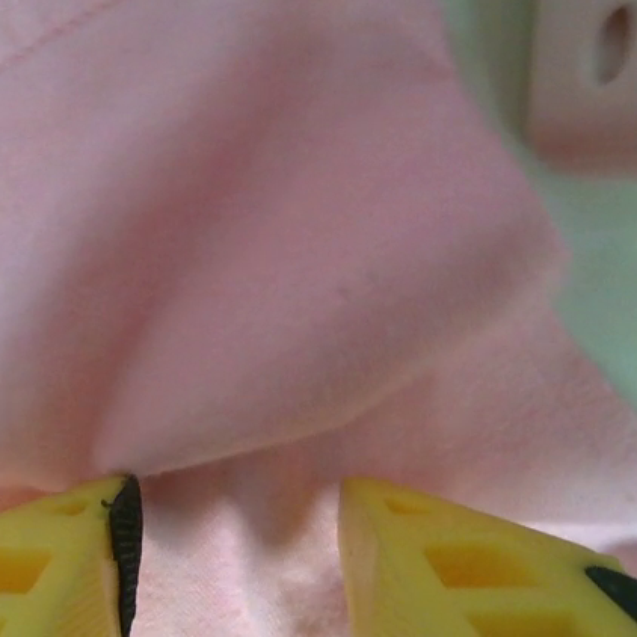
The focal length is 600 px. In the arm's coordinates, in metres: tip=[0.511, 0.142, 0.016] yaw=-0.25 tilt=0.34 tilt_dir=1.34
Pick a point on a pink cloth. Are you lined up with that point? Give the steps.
Pink cloth: pixel (147, 192)
Where the gripper would land: (239, 494)
Offset right in the image ≈ -0.014 m
Offset up in the image ≈ 0.049 m
Image right, in the arm's axes = (cos(yaw), sin(yaw)) = (cos(-0.25), sin(-0.25)) = (0.969, -0.247)
Image up, in the arm's axes = (-sin(yaw), cos(yaw)) = (0.247, 0.969)
Move = offset right * image right + offset up * image up = -0.014 * (0.969, -0.247) + 0.049 * (0.247, 0.969) = (-0.001, 0.051) m
Goal = tip + move = (0.511, 0.142) + (-0.001, 0.051) = (0.510, 0.193) m
Length of the move = sqrt((-0.001)^2 + 0.051^2) = 0.051 m
Lined up (within 0.02 m)? 0.051 >= 0.02, so no
